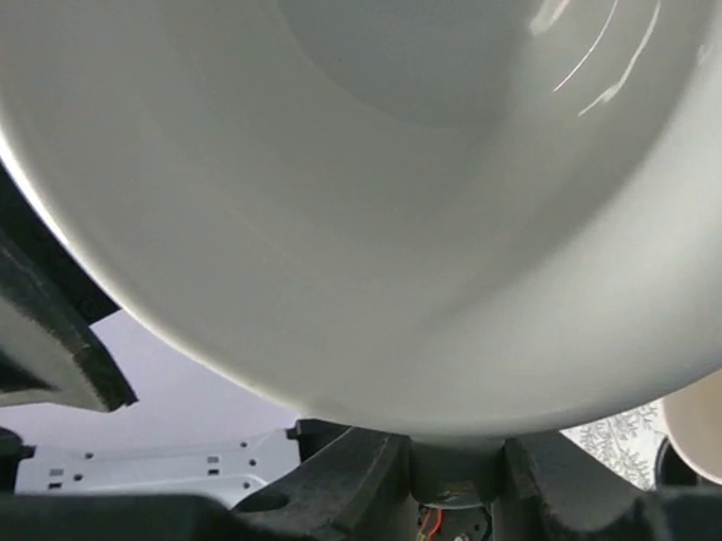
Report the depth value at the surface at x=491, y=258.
Approximately 4.8 in
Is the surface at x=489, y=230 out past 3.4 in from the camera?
Yes
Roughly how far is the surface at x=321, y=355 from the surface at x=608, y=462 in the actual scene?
Approximately 1.9 in
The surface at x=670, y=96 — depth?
Approximately 4.3 in
